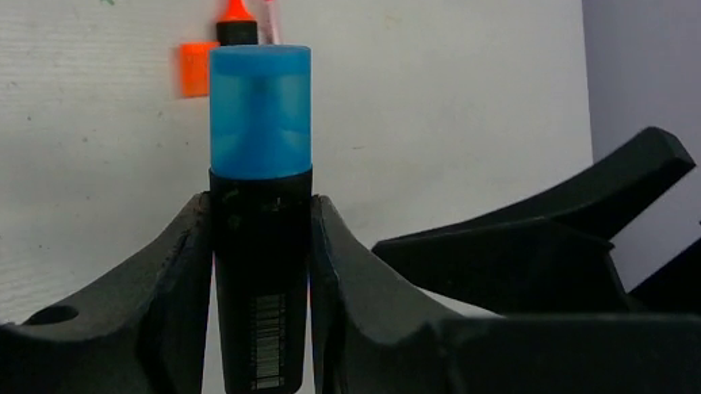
Query: If someone denied that the blue pen cap at x=259, y=81 is farther from the camera than the orange cap at x=192, y=53, would they be wrong or right?
[A] right
[B] wrong
Result: A
Query: Suppose a robot must pull the orange cap at x=192, y=53, not push it, so it ends up further off-centre in the image. Which side of the orange cap at x=192, y=53 should the gripper hold, right or left?
[A] right
[B] left
Result: B
Query: Would a gripper entering from the left border of the photo reach the orange cap at x=192, y=53 sooner than one entering from the right border?
[A] no
[B] yes
Result: B
